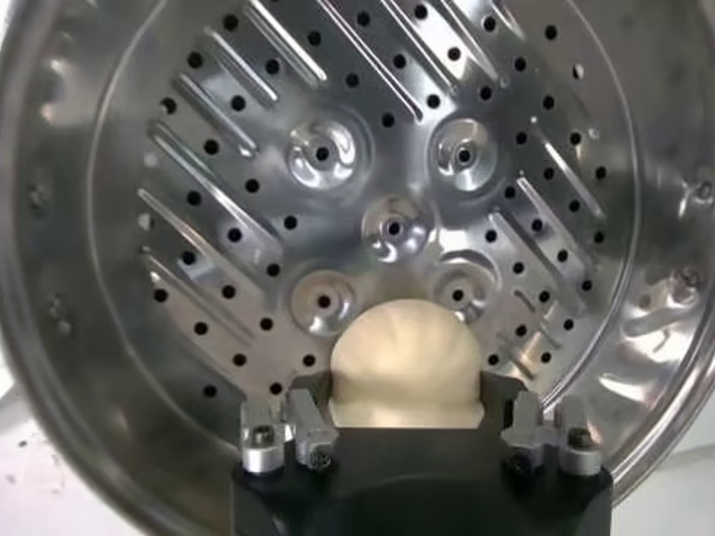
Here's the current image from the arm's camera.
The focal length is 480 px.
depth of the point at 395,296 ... 9.9 in
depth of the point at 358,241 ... 9.6 in
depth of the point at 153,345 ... 9.0 in
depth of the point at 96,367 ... 7.8 in
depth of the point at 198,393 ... 9.7 in
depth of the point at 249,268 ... 9.3 in
